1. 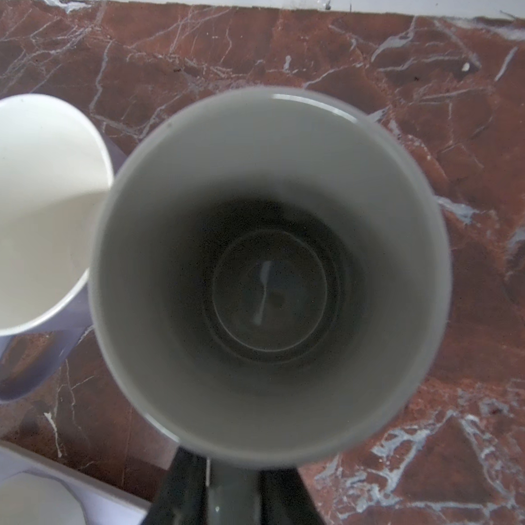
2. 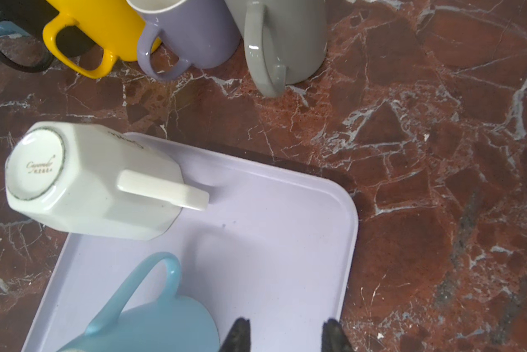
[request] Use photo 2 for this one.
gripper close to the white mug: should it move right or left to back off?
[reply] Right.
